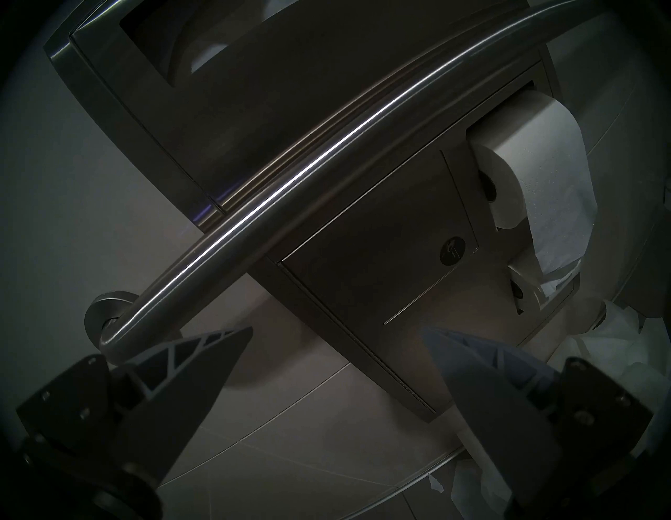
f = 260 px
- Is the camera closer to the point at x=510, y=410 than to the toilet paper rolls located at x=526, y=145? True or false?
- true
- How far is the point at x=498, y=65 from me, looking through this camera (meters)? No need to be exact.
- approximately 0.16 meters
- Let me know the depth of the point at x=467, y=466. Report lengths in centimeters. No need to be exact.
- approximately 56 centimeters
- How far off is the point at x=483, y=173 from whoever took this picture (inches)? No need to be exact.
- approximately 10 inches
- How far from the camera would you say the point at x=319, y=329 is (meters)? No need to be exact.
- approximately 0.29 meters
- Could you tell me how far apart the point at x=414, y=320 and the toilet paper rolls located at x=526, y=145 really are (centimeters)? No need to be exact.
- approximately 24 centimeters
